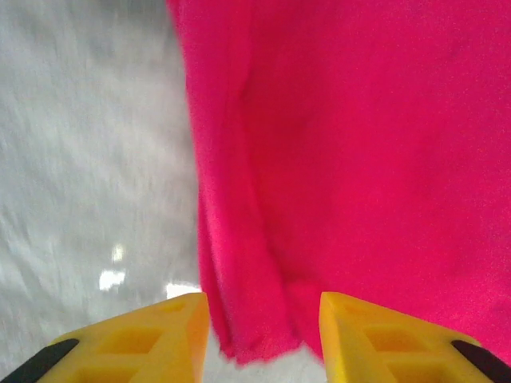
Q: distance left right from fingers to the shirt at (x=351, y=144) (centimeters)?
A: The side-to-side move that centers the gripper on the shirt at (x=351, y=144) is 5.3 cm to the right.
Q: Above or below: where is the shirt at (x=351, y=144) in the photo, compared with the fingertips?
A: In the photo, the shirt at (x=351, y=144) is above the fingertips.
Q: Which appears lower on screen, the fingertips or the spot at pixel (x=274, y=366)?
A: The spot at pixel (x=274, y=366) is lower in the photo.
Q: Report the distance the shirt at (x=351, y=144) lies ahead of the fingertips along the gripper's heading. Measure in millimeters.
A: The remaining forward travel before the fingers are even with the shirt at (x=351, y=144) is 114 mm.
